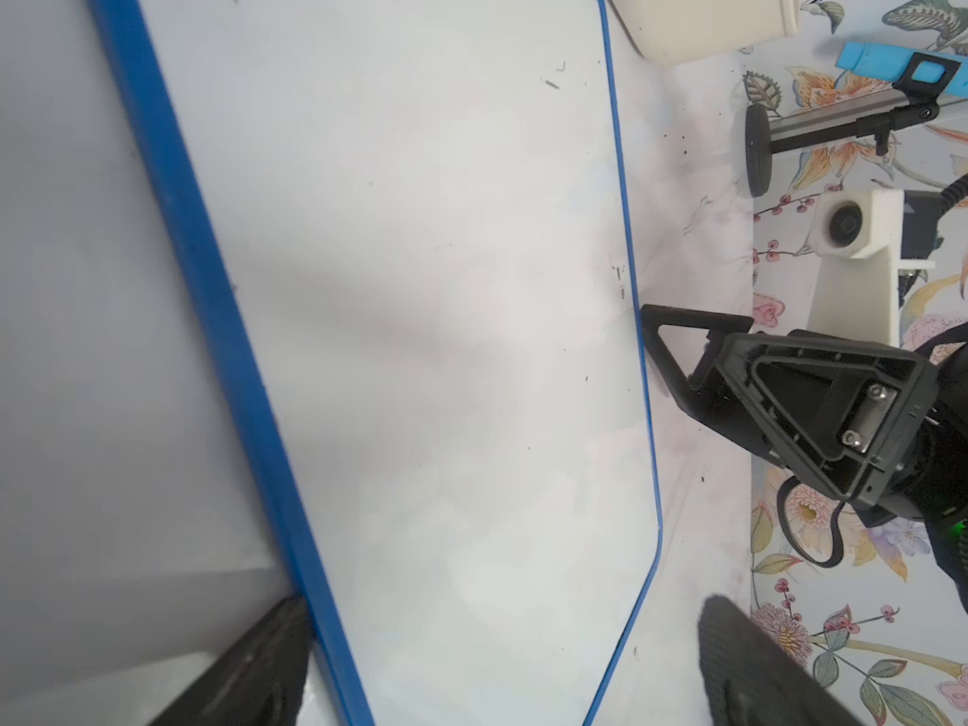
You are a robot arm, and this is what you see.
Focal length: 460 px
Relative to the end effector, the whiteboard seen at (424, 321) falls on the left.
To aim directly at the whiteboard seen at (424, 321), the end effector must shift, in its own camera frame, up.
